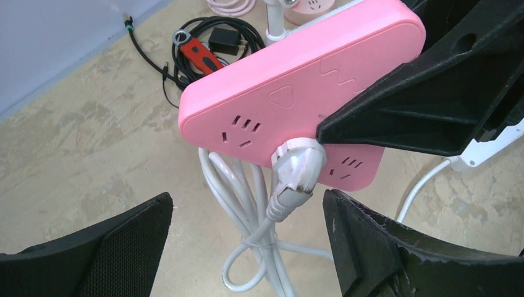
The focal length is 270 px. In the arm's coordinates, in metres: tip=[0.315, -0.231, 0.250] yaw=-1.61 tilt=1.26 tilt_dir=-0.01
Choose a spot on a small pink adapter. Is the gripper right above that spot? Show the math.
Small pink adapter: pixel (259, 104)
Going straight down, the gripper lands at: (258, 210)
Gap right in the image ≈ 0.006 m
Gap up in the image ≈ 0.039 m
Image right, in the arm's axes = (cos(yaw), sin(yaw)) = (cos(-1.61), sin(-1.61)) = (-0.039, -0.999)
Image up, in the arm's axes = (-sin(yaw), cos(yaw)) = (0.999, -0.039)
Move = gap right * image right + gap up * image up = 0.006 * (-0.039, -0.999) + 0.039 * (0.999, -0.039) = (0.039, -0.008) m
New position = tip + move = (0.315, -0.231) + (0.039, -0.008) = (0.354, -0.239) m
Distance to move = sqrt(0.039^2 + (-0.008)^2) = 0.040 m
Lined up (within 0.02 m)? 0.040 >= 0.02, so no
